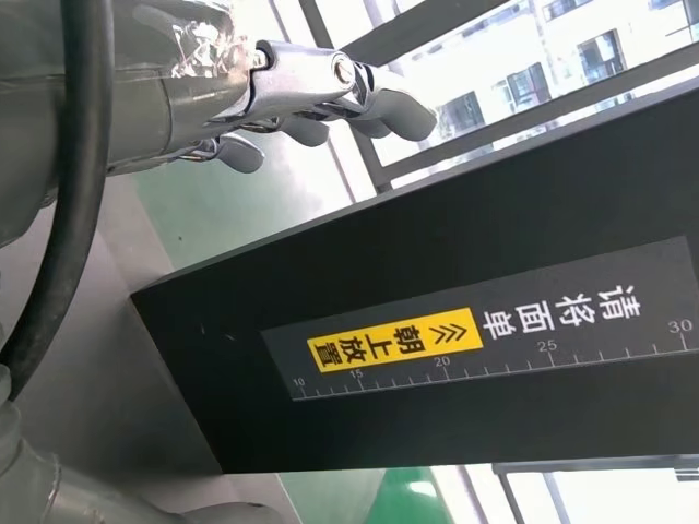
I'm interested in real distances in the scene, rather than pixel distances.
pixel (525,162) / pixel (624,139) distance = 3.3 cm
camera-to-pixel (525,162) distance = 18.8 cm
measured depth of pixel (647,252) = 18.4 cm
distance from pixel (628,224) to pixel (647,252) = 1.3 cm
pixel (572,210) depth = 18.8 cm
